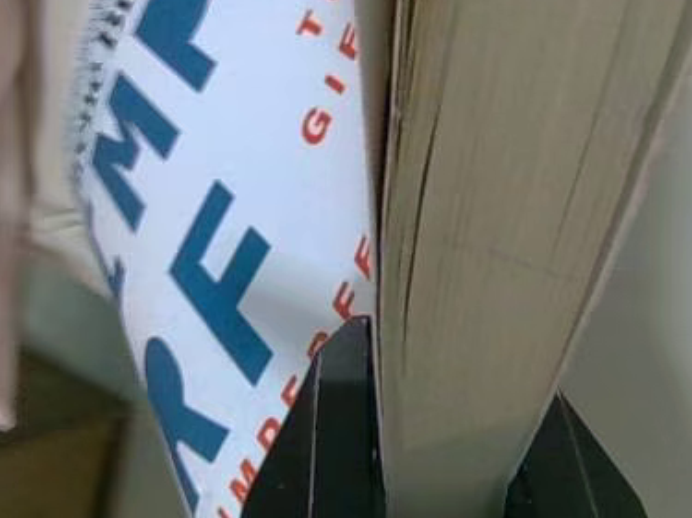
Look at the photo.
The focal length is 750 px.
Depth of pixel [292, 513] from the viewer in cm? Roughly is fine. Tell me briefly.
Maybe 7 centimetres.
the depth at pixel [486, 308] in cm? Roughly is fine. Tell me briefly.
About 7 centimetres.
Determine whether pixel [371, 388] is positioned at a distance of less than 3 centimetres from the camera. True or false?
False
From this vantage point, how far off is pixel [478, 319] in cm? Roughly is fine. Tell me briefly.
I'd say 7 centimetres.
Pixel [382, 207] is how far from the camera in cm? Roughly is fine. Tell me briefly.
It's 7 centimetres away.
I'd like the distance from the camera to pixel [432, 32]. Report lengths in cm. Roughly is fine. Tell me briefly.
6 centimetres.
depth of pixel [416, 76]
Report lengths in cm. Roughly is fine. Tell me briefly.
That's 6 centimetres.
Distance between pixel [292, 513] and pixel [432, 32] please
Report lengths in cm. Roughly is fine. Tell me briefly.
It's about 4 centimetres.
